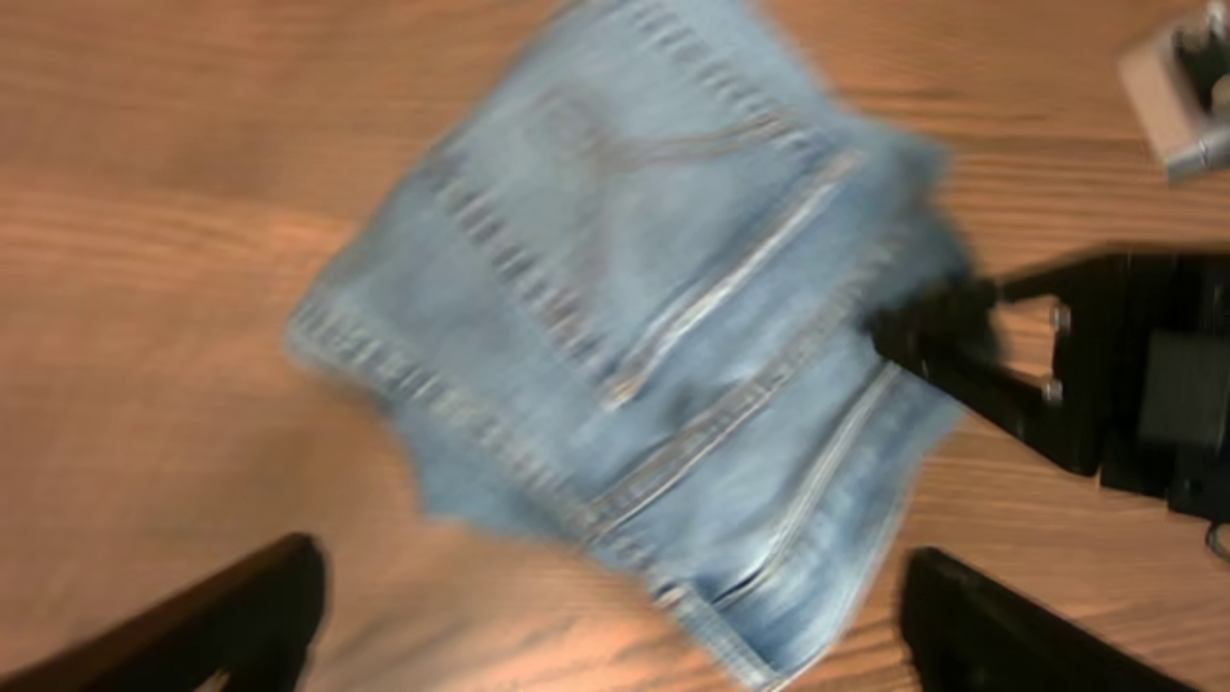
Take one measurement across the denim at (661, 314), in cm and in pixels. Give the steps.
Actual size: about 27.4 cm
Endpoints: (439, 143), (903, 501)
Size in the image = sqrt((903 - 439)^2 + (501 - 143)^2) = 586 px
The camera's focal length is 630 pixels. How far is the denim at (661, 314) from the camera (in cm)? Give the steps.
Depth = focal length * actual size / size in the image = 630 * 27.4 / 586 = 29.5 cm
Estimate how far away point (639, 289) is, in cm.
27.9
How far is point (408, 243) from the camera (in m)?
0.260
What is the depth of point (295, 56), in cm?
25.6
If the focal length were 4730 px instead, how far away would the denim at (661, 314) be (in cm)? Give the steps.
Depth = focal length * actual size / size in the image = 4730 * 27.4 / 586 = 221.2 cm
